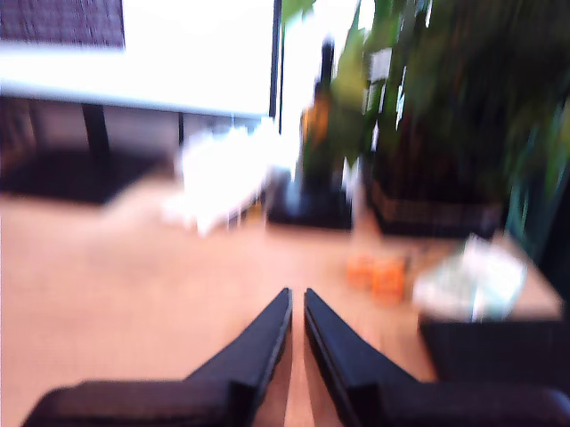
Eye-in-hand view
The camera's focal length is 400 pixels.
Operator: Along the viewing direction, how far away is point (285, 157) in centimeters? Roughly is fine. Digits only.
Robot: 53
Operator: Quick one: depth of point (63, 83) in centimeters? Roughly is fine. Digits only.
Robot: 43
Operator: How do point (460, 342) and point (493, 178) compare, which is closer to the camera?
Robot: point (460, 342)
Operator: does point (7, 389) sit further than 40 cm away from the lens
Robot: Nope.
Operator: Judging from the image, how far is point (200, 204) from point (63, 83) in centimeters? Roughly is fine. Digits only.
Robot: 19
